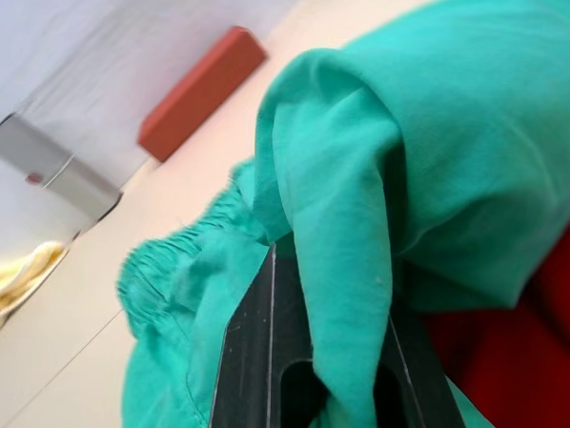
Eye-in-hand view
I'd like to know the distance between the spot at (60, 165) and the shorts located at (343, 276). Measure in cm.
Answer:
69 centimetres
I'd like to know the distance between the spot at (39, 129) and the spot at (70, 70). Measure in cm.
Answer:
12 centimetres
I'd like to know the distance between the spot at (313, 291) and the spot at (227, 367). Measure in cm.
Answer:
2 centimetres
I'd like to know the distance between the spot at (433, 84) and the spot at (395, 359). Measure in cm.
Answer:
5 centimetres
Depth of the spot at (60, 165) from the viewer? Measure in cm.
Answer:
62 centimetres
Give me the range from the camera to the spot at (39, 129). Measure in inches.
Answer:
26 inches
